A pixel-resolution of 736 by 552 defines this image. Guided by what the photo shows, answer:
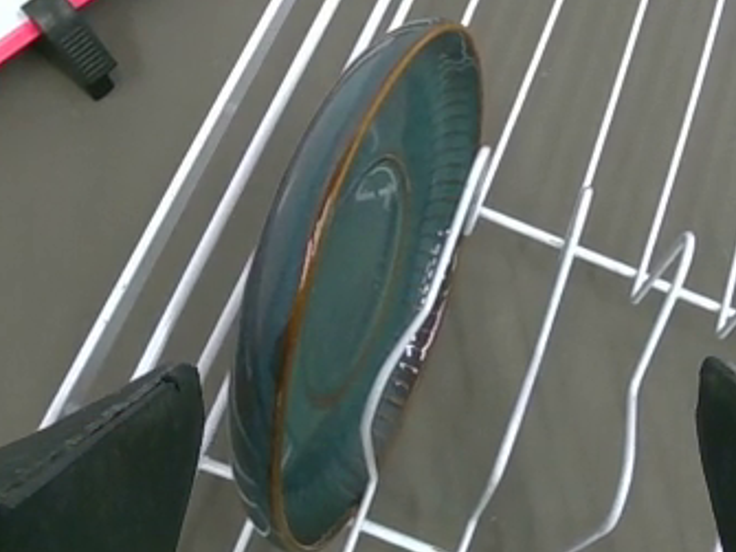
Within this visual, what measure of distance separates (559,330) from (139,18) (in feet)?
0.618

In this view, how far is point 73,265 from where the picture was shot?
0.942ft

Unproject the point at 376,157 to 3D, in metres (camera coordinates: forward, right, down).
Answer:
(0.195, 0.002, -0.027)

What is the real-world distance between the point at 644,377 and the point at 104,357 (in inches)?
7.16

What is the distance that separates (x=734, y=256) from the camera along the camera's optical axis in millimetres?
314

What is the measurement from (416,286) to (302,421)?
6.2 cm

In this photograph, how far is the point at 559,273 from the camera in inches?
11.83

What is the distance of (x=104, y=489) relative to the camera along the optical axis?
11.3 cm

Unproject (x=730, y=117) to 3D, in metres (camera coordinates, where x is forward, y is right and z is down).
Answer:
(0.334, 0.146, -0.064)

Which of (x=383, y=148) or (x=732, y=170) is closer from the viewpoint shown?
(x=383, y=148)

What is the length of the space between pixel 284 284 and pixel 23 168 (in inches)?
6.77

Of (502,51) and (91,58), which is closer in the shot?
(91,58)

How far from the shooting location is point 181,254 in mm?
293

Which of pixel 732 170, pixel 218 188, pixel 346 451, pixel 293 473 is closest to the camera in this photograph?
pixel 293 473

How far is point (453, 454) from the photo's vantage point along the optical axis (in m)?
0.281

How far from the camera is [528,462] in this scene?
28.2 centimetres

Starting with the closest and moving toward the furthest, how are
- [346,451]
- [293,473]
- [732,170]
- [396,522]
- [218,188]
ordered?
[293,473] → [346,451] → [396,522] → [218,188] → [732,170]

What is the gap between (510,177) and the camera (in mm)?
314

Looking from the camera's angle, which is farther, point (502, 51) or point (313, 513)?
point (502, 51)

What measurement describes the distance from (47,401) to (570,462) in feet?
0.552

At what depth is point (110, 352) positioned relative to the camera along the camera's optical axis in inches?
11.03

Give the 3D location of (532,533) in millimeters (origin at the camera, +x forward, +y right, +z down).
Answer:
(275, 54, 83)

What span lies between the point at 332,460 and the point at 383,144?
0.260 feet
